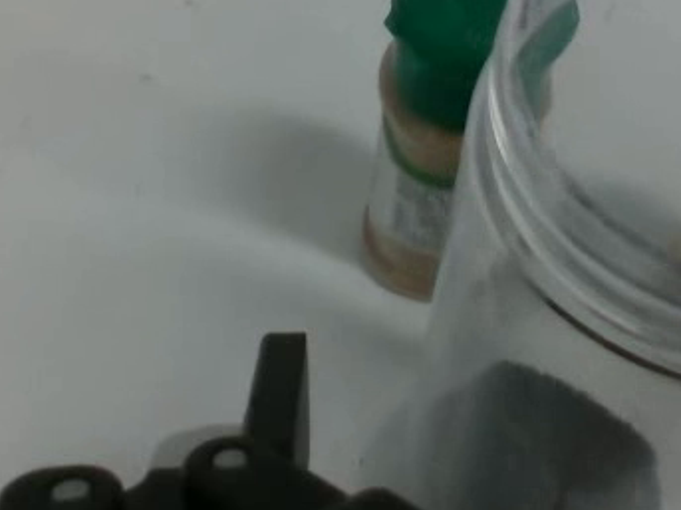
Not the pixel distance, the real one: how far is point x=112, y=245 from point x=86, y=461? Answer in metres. Roughly 0.060 metres.
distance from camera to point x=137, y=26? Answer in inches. Roughly 14.1 inches.
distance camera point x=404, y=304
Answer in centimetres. Roughly 31.9 centimetres.
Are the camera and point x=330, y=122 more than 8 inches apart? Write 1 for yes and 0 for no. 1
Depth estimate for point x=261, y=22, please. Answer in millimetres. Roughly 362 millimetres.
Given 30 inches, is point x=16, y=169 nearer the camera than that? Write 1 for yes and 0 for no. 1
